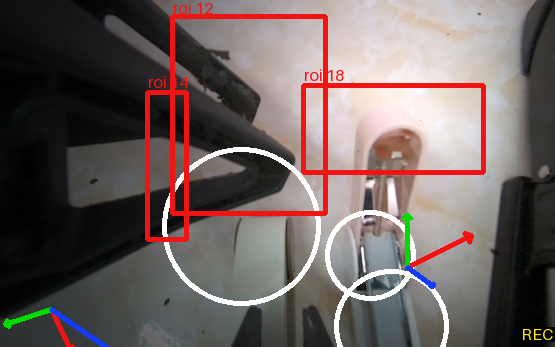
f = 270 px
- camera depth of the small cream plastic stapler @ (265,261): 11.3cm
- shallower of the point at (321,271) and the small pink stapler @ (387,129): The small pink stapler @ (387,129)
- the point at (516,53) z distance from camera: 17.9cm
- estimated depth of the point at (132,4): 8.5cm
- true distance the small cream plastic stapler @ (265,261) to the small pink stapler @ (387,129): 6.9cm
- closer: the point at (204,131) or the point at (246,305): The point at (204,131)
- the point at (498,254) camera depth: 13.3cm
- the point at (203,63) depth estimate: 10.1cm
